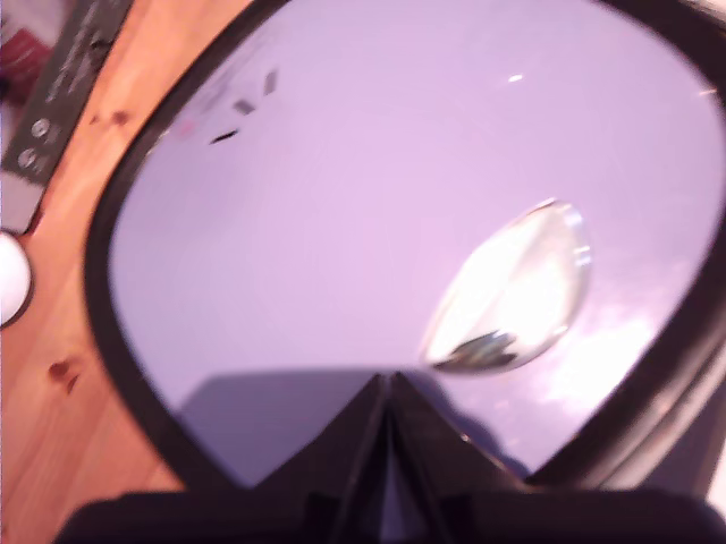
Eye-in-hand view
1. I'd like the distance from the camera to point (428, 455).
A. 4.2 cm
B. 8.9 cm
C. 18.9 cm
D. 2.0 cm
B. 8.9 cm
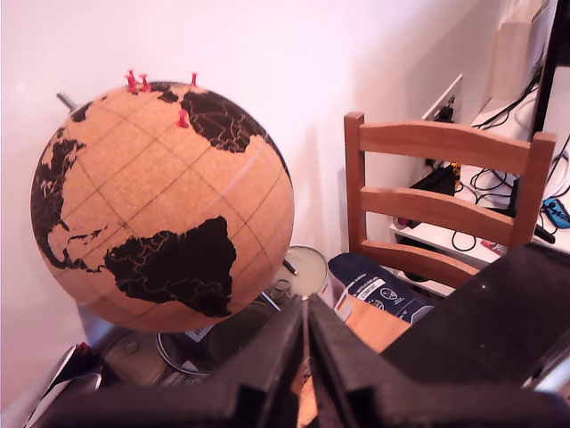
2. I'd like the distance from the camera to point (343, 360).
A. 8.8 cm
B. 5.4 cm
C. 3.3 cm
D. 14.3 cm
A. 8.8 cm
